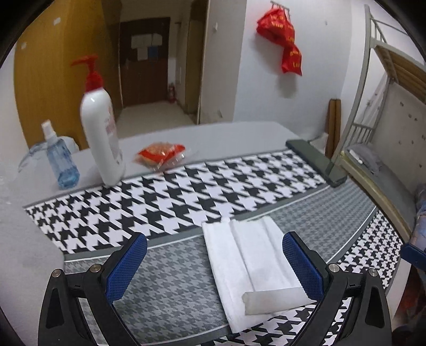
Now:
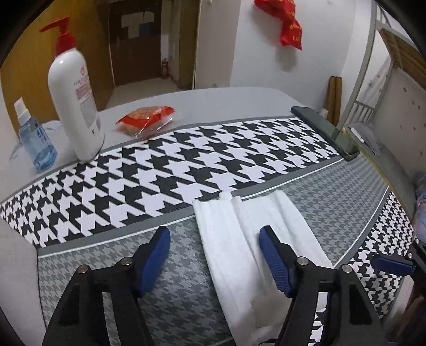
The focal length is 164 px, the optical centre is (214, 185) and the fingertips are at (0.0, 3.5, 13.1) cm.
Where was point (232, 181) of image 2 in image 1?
[231, 209]
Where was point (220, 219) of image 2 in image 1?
[221, 237]
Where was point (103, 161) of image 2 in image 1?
[126, 187]
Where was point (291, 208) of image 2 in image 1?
[276, 230]
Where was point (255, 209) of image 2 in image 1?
[248, 230]
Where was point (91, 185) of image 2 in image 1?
[117, 206]
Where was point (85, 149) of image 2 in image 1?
[111, 177]
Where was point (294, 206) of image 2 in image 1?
[278, 228]
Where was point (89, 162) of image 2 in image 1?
[113, 187]
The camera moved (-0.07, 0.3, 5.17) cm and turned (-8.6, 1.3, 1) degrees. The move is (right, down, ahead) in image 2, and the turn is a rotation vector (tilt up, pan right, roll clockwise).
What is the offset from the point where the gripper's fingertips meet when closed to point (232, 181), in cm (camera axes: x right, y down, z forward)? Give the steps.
Match in image 1: (231, 209)
Lens distortion: small
Corrected for the turn = (231, 209) rotated by (8.6, -1.3, -1) degrees = (227, 184)
Disparity in x = 227 - 232 = -5 px, too small to triangulate
Depth by eye ≈ 16.6 cm
Right of the camera = (x - centre x) × depth / focal length = (232 - 214) × 16.6 / 164 = 1.8 cm
Down from the camera = (y - centre y) × depth / focal length = (181 - 185) × 16.6 / 164 = -0.4 cm
Offset = (right, down, depth) - fingertips = (1.8, -0.4, 16.6) - (0.0, 3.5, 13.1) = (1.8, -3.9, 3.5) cm
Between the fingers? no
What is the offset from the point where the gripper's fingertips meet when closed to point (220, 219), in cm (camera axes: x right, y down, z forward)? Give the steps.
Match in image 1: (221, 237)
Lens distortion: small
Corrected for the turn = (221, 237) rotated by (8.6, -1.3, -1) degrees = (218, 211)
Disparity in y = 211 - 219 = -8 px, too small to triangulate
Depth by eye ≈ 12.5 cm
Right of the camera = (x - centre x) × depth / focal length = (220 - 214) × 12.5 / 164 = 0.5 cm
Down from the camera = (y - centre y) × depth / focal length = (219 - 185) × 12.5 / 164 = 2.6 cm
Offset = (right, down, depth) - fingertips = (0.5, 2.6, 12.5) - (0.0, 3.5, 13.1) = (0.5, -0.9, -0.6) cm
Between the fingers? yes
